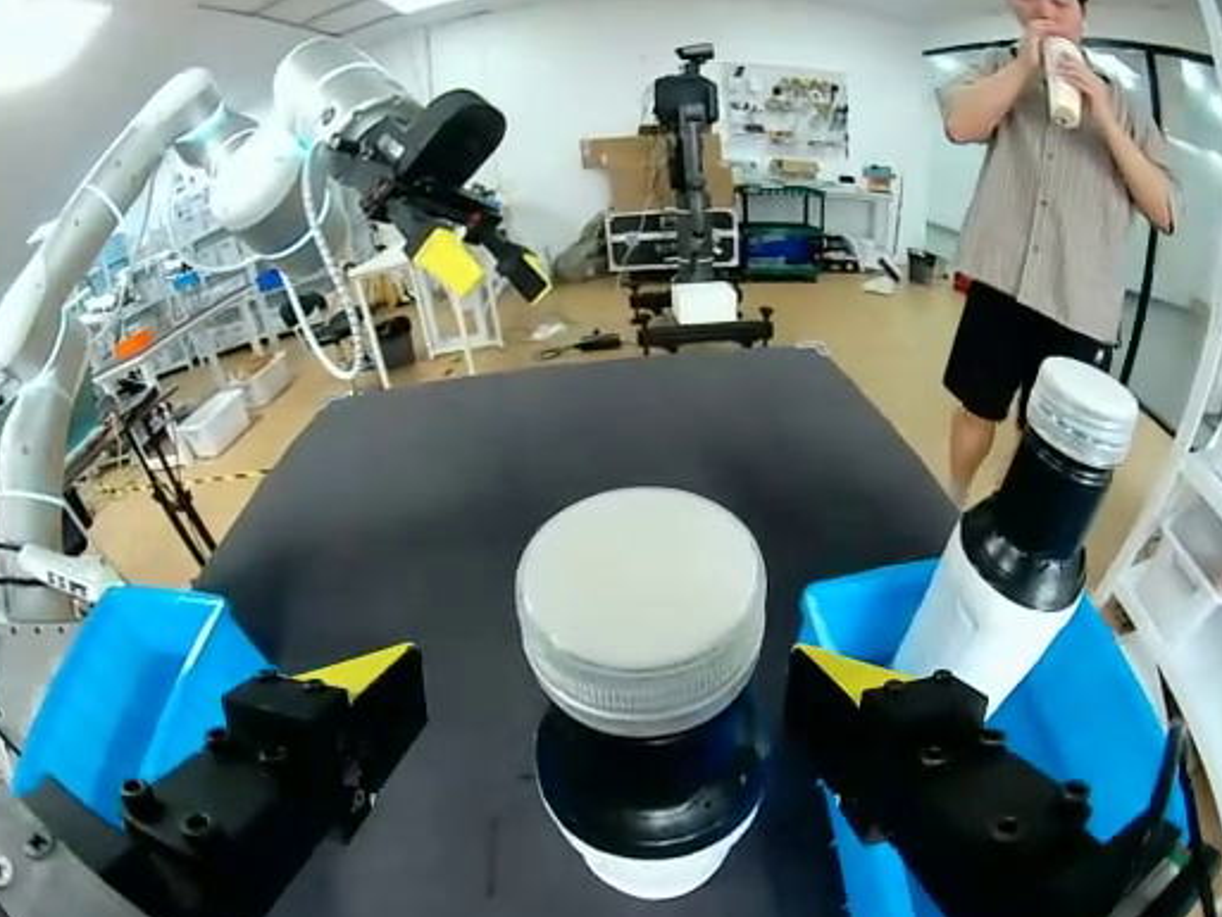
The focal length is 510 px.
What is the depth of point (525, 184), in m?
3.548
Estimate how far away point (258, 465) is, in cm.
195.7
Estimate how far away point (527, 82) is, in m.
3.024
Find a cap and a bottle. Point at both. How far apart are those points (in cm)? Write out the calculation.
Cap: pixel (641, 582), depth ≈ 7.5 cm
Bottle: pixel (1006, 587), depth ≈ 13.3 cm
Difference in the image plane ≈ 12.8 cm
Depth difference = 13.3 − 7.5 = 5.8 cm
Distance = √(difference in the image plane² + depth difference²) = √(12.8² + 5.8²) = 14.1 cm
